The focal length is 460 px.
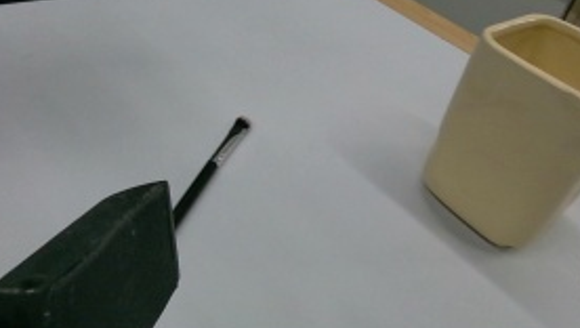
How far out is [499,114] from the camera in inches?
8.79

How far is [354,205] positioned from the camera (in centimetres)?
27.5

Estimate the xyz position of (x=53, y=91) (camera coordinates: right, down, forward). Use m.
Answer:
(-0.153, -0.048, 0.320)

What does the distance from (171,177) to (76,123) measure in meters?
0.075

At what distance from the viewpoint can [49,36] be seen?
0.368 meters

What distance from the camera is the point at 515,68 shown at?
0.208 m

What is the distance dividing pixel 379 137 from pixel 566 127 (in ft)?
0.472

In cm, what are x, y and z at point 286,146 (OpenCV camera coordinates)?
(-0.1, -1.2, 30.8)

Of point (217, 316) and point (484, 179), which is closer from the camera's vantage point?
point (217, 316)

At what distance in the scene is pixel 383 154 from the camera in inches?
12.34

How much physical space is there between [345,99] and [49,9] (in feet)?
0.830

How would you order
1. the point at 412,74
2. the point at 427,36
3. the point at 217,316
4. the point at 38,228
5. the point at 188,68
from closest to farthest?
the point at 217,316
the point at 38,228
the point at 188,68
the point at 412,74
the point at 427,36

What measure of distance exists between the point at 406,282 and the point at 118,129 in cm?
19.8

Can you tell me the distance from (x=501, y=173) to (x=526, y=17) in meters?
0.093

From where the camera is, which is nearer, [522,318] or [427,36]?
[522,318]

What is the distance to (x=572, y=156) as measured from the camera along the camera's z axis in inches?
8.05

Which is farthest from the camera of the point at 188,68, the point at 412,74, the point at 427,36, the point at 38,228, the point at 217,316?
the point at 427,36

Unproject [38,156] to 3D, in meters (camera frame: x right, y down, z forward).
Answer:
(-0.140, -0.004, 0.275)

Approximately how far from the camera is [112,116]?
0.308m

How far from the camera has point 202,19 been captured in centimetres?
42.0

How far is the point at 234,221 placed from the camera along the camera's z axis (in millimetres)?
255

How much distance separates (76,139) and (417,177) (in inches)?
8.41
